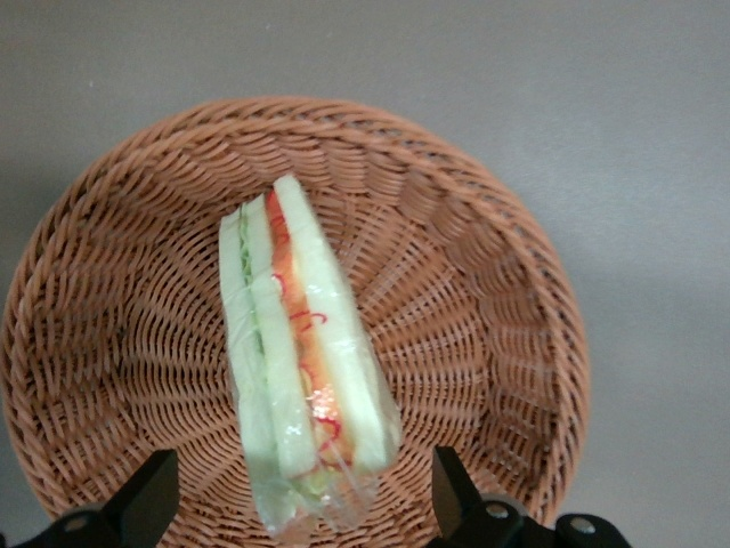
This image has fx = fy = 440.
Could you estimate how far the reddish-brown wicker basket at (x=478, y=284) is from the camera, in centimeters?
The reddish-brown wicker basket at (x=478, y=284) has a depth from the camera of 23.9 centimetres.
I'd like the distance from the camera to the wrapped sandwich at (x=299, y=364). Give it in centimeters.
Seen from the camera, the wrapped sandwich at (x=299, y=364) lies at a depth of 16.1 centimetres.
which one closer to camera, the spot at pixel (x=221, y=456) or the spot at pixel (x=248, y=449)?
Out of the spot at pixel (x=221, y=456) and the spot at pixel (x=248, y=449), closest to the camera is the spot at pixel (x=248, y=449).
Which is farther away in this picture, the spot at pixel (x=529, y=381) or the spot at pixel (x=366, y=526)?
From the camera's viewpoint, the farther of the spot at pixel (x=529, y=381) and the spot at pixel (x=366, y=526) is the spot at pixel (x=366, y=526).
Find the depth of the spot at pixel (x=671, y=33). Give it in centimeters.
Seen from the camera, the spot at pixel (x=671, y=33) lies at a depth of 23.3 centimetres.
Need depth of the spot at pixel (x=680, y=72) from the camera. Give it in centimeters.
Looking through the camera, the spot at pixel (x=680, y=72) is about 23.7 centimetres away.
